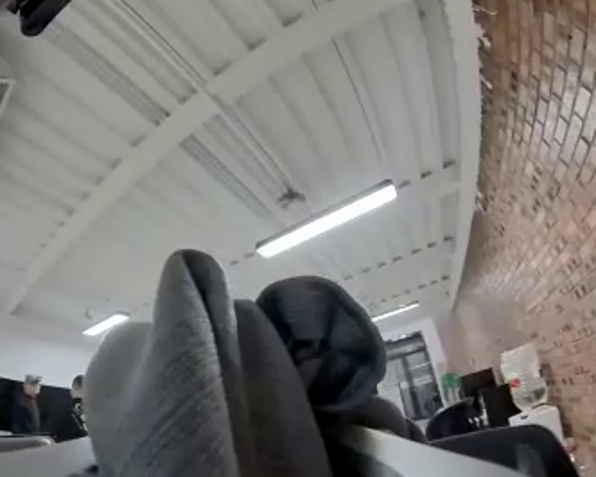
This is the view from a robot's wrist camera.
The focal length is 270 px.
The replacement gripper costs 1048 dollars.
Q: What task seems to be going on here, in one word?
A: Folding
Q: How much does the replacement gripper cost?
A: The replacement gripper costs 1048 dollars.
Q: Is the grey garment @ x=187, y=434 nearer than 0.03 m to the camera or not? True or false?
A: false
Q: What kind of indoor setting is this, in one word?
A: Office
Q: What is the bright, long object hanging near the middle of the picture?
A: It is a ceiling light.
